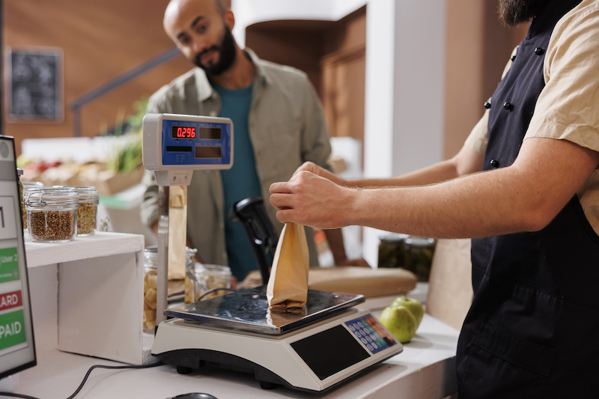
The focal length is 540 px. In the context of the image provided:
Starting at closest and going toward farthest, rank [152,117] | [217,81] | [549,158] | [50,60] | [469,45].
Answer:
[549,158]
[152,117]
[217,81]
[469,45]
[50,60]

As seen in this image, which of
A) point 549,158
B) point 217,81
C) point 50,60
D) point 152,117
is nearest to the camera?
point 549,158

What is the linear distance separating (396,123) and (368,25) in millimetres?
622

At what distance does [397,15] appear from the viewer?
2.72 m

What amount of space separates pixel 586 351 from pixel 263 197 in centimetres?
136

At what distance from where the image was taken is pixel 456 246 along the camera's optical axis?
132 cm

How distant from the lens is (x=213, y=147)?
3.35 feet

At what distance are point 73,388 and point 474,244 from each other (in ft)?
2.55

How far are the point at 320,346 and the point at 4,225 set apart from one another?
1.63 ft

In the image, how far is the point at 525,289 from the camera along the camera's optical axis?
0.91 meters

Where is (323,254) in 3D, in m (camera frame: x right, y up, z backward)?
(0.14, -0.33, -3.18)

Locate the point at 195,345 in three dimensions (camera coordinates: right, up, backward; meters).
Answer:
(-0.17, -0.24, -0.90)

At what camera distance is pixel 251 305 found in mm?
975

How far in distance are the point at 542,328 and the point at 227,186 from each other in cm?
142

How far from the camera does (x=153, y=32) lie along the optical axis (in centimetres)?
711

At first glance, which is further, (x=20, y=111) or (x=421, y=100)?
(x=20, y=111)

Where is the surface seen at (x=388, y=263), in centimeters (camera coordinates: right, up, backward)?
(27, -19, -164)

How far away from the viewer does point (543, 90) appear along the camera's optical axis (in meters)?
0.80

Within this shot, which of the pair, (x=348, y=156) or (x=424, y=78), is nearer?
(x=424, y=78)

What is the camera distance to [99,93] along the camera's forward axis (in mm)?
5570

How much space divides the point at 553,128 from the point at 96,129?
7.10 meters

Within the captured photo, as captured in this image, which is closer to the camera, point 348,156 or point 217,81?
point 217,81

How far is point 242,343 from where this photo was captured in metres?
0.85
